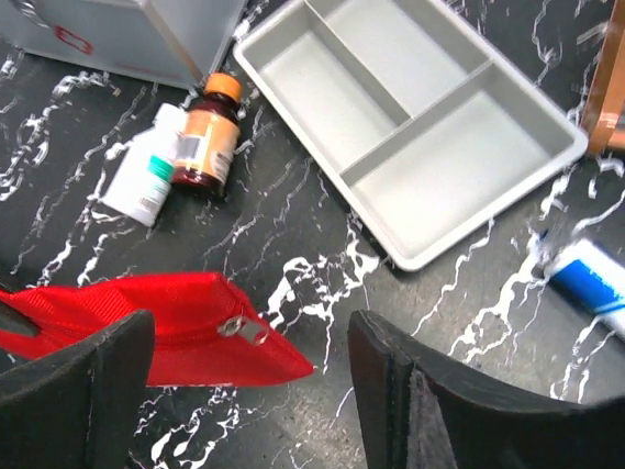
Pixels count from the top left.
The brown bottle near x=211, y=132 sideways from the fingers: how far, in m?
0.038 m left.

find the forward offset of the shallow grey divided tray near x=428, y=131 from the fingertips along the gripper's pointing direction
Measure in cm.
Approximately 20.7 cm.

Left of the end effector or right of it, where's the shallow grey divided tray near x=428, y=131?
Right.

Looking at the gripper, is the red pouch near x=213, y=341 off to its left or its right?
Left.

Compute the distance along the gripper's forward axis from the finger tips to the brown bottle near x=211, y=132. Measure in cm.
Approximately 21.7 cm.

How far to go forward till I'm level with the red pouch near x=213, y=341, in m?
Approximately 0.014 m.

